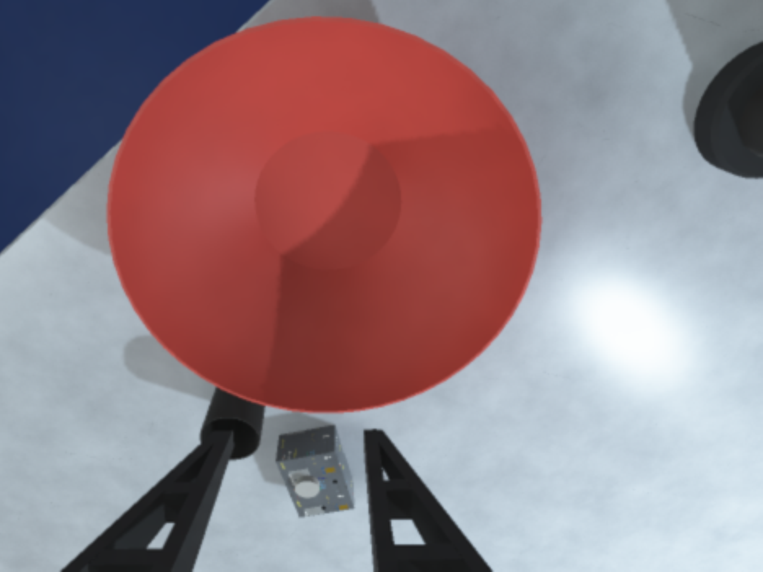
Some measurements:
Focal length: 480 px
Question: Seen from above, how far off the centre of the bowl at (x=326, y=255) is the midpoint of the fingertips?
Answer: around 34 millimetres

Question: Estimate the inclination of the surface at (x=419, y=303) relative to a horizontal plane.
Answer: around 47 deg

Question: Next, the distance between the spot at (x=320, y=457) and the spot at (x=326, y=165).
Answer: around 261 millimetres

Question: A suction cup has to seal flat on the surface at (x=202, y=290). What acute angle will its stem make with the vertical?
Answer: around 49 deg

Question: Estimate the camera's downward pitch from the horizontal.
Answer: around 59 deg

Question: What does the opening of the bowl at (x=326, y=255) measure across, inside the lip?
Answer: around 243 millimetres

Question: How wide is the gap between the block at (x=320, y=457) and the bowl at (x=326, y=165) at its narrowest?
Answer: around 111 millimetres

